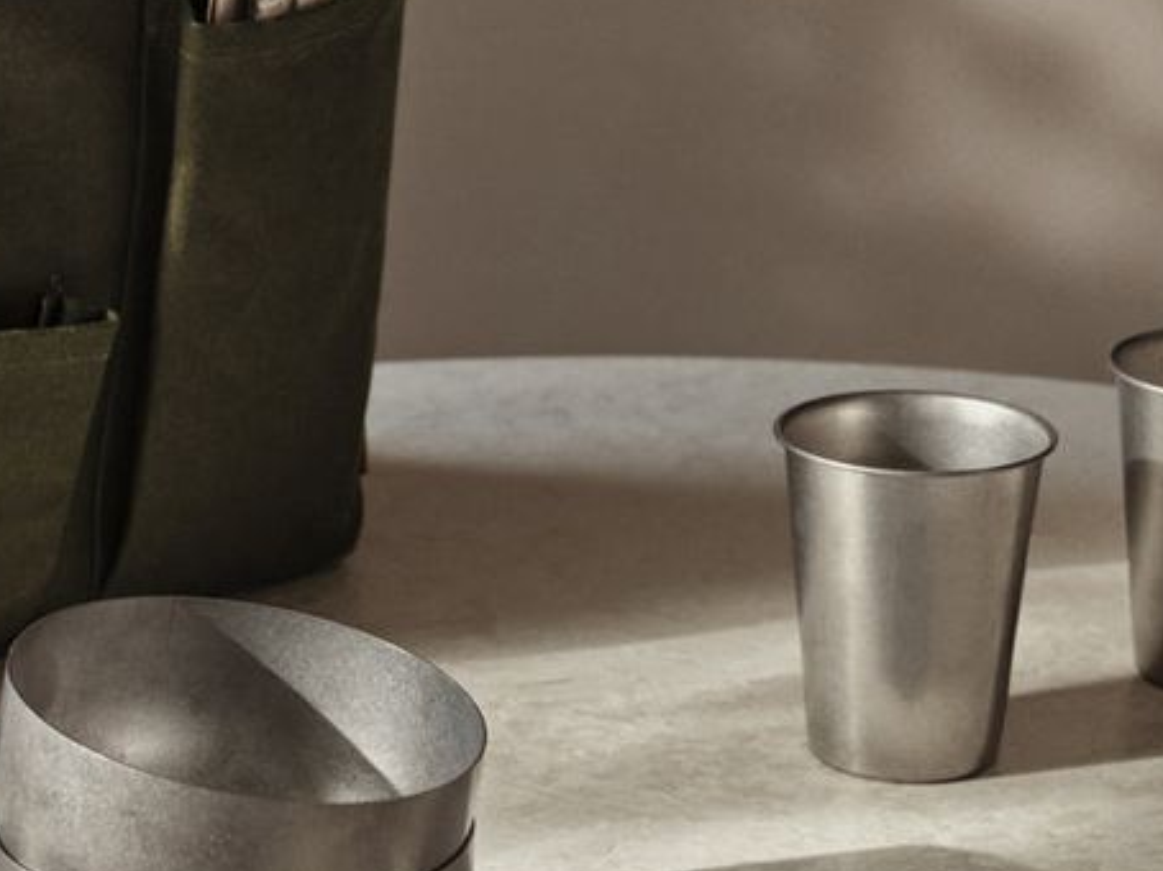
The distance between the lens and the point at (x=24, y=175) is 5 feet.
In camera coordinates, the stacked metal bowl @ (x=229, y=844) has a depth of 4 feet.
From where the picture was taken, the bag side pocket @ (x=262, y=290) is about 5 feet away.
